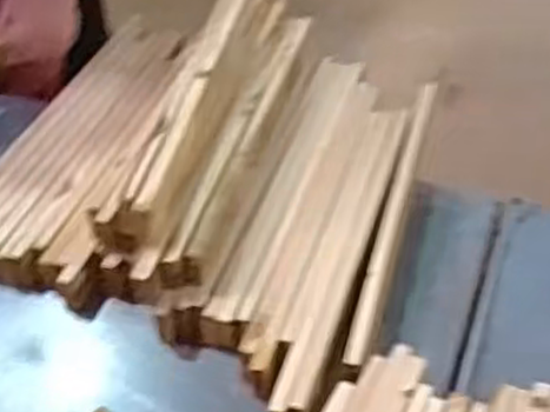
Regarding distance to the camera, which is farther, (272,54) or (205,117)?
(272,54)

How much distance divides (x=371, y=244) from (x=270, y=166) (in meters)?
0.19

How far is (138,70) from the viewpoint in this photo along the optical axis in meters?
1.28

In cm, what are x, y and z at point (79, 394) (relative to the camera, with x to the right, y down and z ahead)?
(-20.1, 19.5, 95.5)

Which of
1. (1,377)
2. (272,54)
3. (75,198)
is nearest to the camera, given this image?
(1,377)

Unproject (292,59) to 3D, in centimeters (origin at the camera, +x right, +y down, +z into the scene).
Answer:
(2.4, -20.0, 123.9)

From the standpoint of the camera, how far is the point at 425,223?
1105 mm

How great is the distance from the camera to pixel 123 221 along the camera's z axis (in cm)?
95.8

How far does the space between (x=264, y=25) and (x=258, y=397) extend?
1.895 ft

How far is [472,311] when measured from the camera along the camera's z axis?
3.334 ft

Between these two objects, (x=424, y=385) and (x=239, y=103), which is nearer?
(x=424, y=385)

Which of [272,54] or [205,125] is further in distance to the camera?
[272,54]

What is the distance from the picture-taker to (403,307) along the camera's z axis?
1010 mm

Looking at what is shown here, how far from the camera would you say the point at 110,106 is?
1219mm

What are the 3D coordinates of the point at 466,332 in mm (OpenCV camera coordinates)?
(210, 138, 994)

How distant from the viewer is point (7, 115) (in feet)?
4.20

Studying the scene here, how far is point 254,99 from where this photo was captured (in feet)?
3.77

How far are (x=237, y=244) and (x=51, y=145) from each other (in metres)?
0.30

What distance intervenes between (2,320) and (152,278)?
18.6 centimetres

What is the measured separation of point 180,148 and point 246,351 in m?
0.25

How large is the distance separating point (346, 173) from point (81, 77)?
427 mm

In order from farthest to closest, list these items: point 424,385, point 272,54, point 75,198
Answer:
point 272,54
point 75,198
point 424,385

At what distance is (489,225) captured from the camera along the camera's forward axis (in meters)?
1.10
